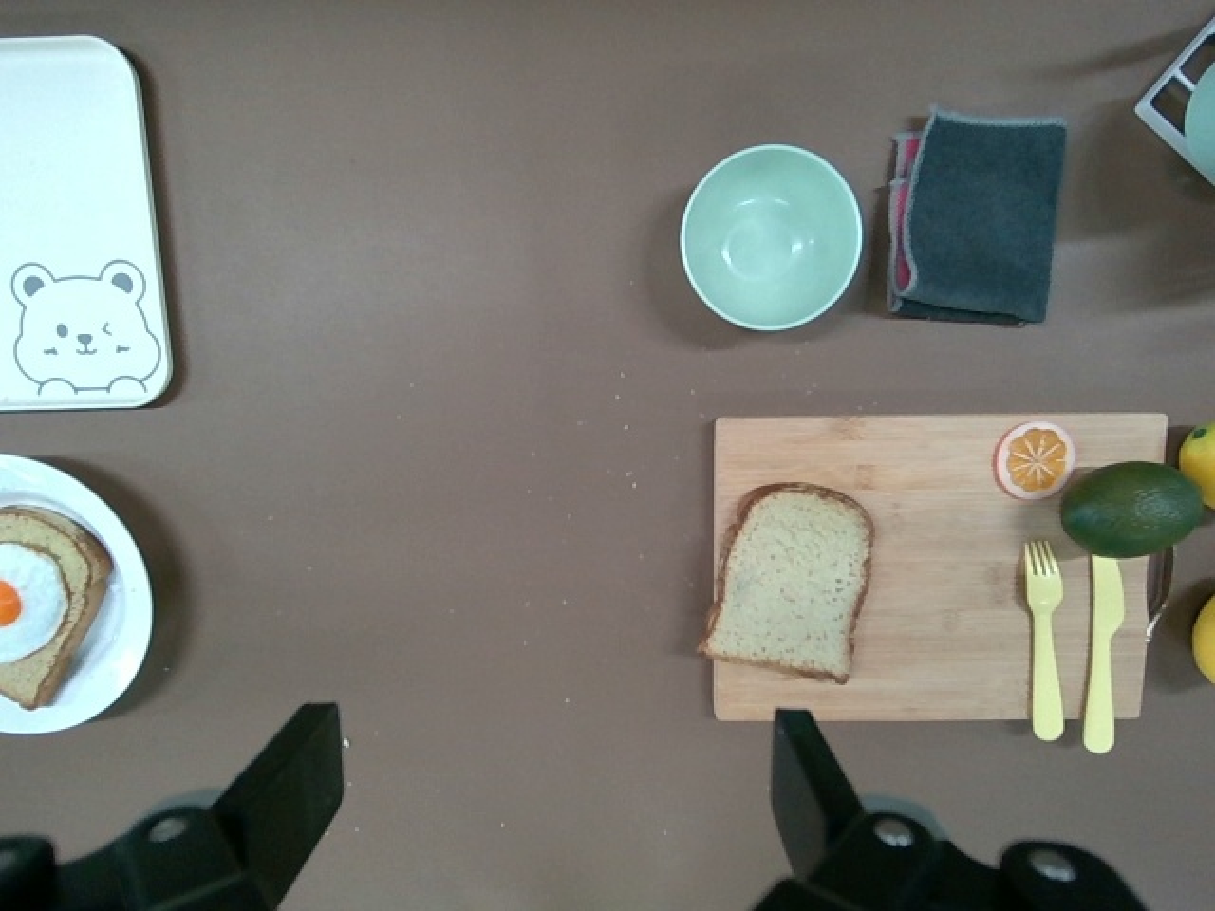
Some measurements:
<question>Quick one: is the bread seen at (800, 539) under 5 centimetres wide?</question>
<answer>no</answer>
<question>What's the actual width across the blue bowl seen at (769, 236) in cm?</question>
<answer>11.8 centimetres</answer>
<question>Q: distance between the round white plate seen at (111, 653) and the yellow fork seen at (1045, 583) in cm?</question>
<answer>72.2 centimetres</answer>
